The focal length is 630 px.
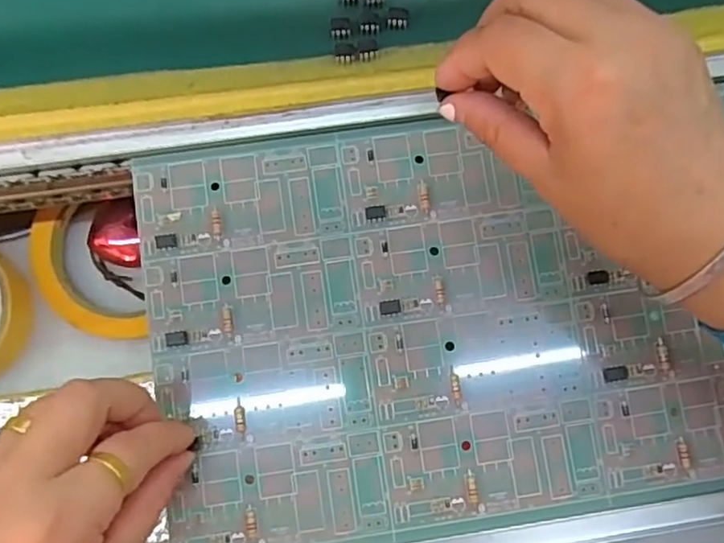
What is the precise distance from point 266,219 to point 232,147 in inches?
1.49

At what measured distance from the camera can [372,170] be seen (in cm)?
29.9

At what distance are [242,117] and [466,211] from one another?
0.11m

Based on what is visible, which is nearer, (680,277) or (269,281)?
(680,277)

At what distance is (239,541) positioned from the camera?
10.59 inches

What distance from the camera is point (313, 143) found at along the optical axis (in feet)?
0.99

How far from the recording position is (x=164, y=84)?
29.4 cm

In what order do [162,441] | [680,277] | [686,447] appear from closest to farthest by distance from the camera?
1. [680,277]
2. [162,441]
3. [686,447]

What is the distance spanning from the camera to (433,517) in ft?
0.89

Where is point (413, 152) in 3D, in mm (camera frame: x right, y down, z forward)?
(24, -56, 301)

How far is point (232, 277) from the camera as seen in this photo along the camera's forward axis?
0.29 m

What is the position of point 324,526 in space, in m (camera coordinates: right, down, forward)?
(-0.016, 0.111, 0.270)

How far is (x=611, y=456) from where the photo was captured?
275mm

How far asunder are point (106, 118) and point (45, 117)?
0.091 feet

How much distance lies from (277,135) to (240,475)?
155 millimetres

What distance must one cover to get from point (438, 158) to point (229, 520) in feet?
0.62

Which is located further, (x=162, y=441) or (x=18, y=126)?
(x=18, y=126)

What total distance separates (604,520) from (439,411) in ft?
0.28

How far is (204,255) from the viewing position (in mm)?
292

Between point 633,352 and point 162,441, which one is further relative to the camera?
point 633,352

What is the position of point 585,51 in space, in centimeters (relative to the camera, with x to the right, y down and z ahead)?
(6.8, -6.7, 19.4)

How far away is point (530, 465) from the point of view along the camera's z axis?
0.27 m

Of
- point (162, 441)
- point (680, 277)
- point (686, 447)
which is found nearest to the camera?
point (680, 277)
